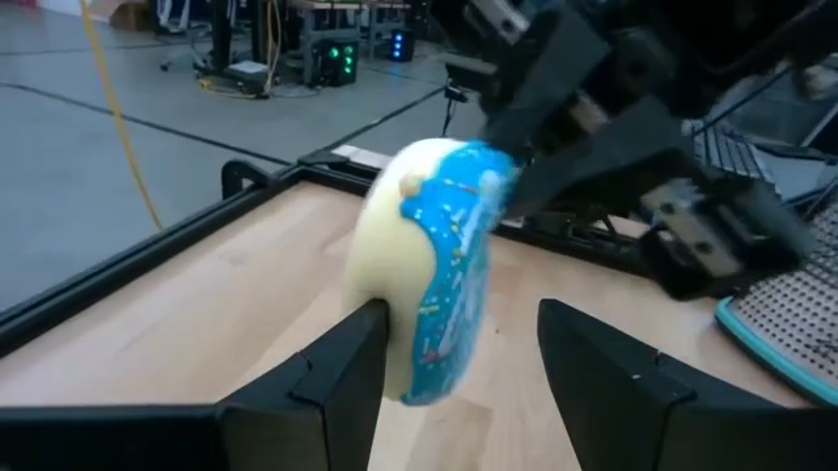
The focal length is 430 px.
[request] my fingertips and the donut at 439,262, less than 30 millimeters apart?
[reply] Yes
